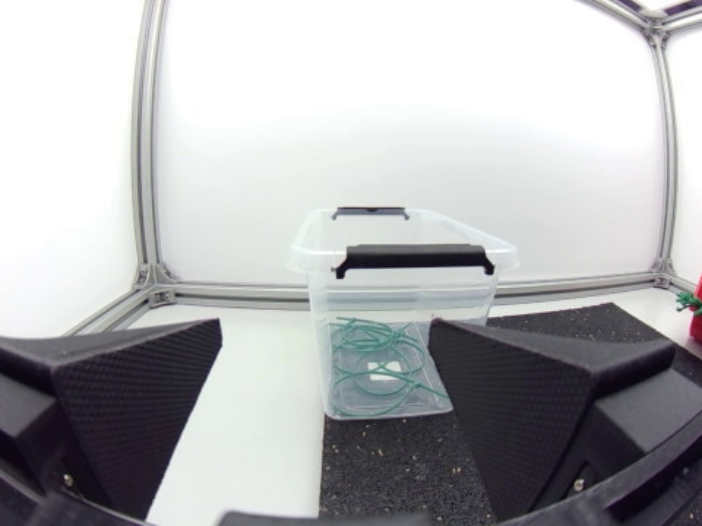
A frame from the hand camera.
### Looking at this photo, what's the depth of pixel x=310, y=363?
425 millimeters.

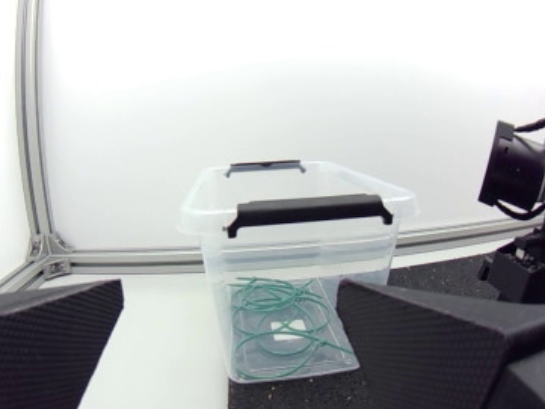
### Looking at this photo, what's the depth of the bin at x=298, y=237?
248 millimeters.

